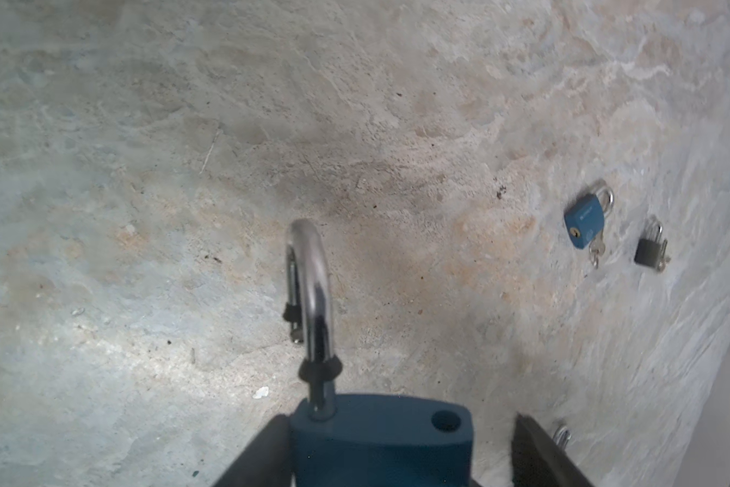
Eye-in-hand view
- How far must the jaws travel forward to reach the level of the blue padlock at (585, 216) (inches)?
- Around 9.4 in
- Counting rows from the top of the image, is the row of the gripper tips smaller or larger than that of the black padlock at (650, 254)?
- Larger
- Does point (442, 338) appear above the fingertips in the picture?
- Yes
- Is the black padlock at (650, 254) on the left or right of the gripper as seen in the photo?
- Right
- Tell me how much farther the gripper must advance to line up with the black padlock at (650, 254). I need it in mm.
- Around 288 mm
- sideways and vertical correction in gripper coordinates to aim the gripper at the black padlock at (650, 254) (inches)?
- Right: 11.2 in and down: 5.0 in
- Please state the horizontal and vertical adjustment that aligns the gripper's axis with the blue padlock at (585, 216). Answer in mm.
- Right: 173 mm and down: 58 mm
